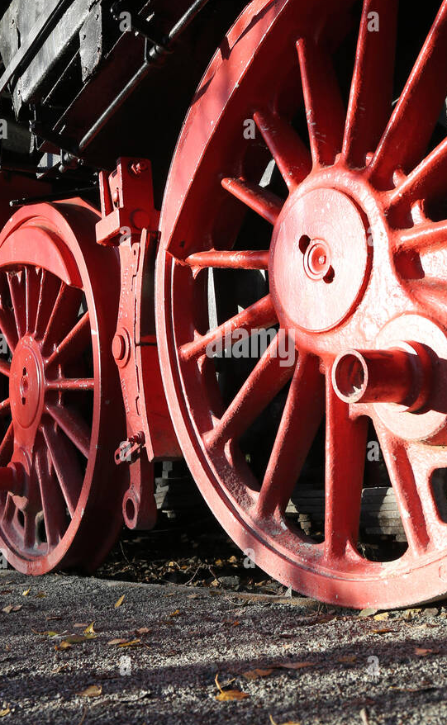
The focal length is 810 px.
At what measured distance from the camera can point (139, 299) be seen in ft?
9.49

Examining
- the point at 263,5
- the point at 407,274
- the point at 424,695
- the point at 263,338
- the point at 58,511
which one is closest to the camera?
the point at 424,695

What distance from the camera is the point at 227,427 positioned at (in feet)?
7.97

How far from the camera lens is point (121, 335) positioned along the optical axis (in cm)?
298

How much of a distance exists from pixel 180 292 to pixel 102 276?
0.72 m

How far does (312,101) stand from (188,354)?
2.81ft

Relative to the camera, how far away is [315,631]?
6.33ft

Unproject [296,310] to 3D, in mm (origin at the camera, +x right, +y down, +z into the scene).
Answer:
(199, -143, 2212)

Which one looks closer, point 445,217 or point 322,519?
point 445,217

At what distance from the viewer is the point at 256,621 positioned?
6.92 feet

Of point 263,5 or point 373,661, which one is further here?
point 263,5

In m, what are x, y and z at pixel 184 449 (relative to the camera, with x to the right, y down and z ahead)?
(-0.12, 0.27, 2.54)

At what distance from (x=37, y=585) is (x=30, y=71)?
2.03 metres

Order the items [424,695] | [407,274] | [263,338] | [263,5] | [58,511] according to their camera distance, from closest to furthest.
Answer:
1. [424,695]
2. [407,274]
3. [263,5]
4. [263,338]
5. [58,511]

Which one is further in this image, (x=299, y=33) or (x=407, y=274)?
(x=299, y=33)

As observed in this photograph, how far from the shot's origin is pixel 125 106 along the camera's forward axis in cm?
301

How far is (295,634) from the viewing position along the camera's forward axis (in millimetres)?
1910

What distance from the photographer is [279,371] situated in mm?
2353

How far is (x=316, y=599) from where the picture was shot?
216 cm

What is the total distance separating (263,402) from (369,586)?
2.38ft

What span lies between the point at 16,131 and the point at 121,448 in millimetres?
1966

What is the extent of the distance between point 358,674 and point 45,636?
1044 millimetres

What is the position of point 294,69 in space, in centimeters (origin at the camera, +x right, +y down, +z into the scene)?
(21, -88, 244)
